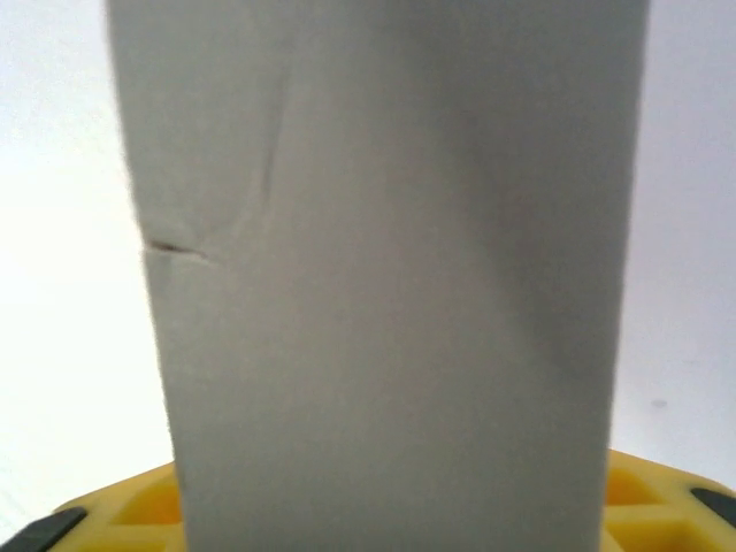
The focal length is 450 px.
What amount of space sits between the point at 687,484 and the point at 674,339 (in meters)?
0.131

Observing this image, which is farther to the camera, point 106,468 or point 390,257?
point 106,468

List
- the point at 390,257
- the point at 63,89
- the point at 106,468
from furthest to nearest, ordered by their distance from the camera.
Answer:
the point at 106,468, the point at 63,89, the point at 390,257

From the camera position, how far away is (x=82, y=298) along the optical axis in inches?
5.22

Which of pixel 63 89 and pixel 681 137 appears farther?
pixel 681 137

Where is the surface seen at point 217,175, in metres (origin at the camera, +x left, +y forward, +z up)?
(0.016, 0.048, 0.011)

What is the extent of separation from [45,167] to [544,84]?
135 mm

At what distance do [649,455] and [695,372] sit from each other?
3.9cm

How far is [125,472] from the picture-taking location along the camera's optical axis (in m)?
0.146

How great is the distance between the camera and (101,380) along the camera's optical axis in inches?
5.45

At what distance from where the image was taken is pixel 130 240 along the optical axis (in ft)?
0.432

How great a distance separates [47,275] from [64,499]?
75mm

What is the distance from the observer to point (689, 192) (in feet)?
0.528

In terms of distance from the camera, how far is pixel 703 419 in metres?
0.184

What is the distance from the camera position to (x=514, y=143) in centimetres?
4.8

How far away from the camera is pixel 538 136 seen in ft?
0.158

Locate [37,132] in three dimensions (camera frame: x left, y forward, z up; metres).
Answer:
(0.093, 0.124, 0.040)

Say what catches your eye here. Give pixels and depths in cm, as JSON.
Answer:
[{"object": "box", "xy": [390, 286], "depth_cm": 4.9}]
